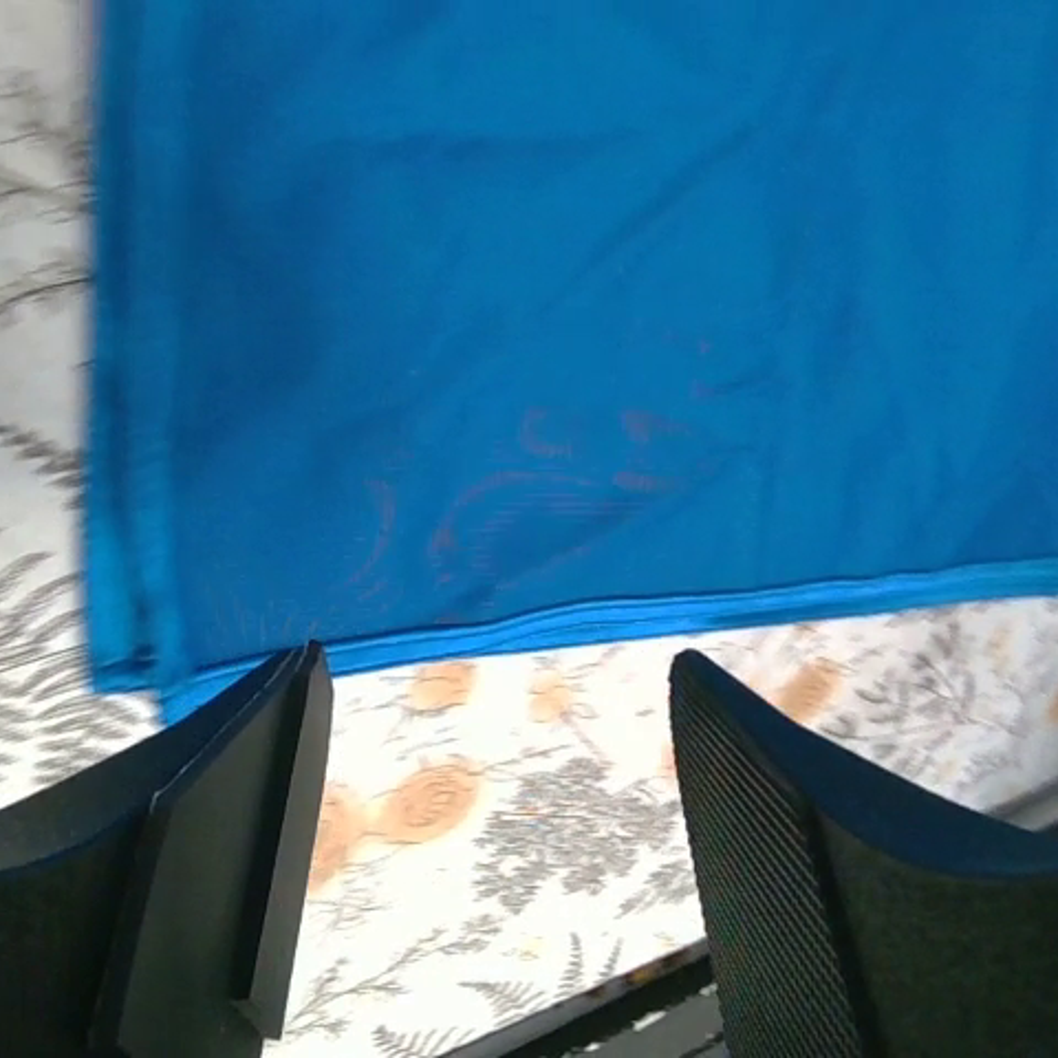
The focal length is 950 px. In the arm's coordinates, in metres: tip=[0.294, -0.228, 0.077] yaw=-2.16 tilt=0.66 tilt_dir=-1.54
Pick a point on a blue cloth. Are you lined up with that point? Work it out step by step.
Blue cloth: pixel (655, 318)
Going straight down, the gripper lands at: (328, 499)
Gap right in the picture ≈ 0.082 m
Gap up in the picture ≈ 0.026 m
Picture right, in the arm's axes = (cos(yaw), sin(yaw)) = (cos(-2.16), sin(-2.16)) = (-0.556, -0.831)
Picture up, in the arm's axes = (-sin(yaw), cos(yaw)) = (0.831, -0.556)
Move = gap right * picture right + gap up * picture up = 0.082 * (-0.556, -0.831) + 0.026 * (0.831, -0.556) = (-0.024, -0.083) m
Goal = tip + move = (0.294, -0.228) + (-0.024, -0.083) = (0.270, -0.311) m
Distance to move = sqrt((-0.024)^2 + (-0.083)^2) = 0.086 m
Lined up (within 0.02 m)? 0.086 >= 0.02, so no
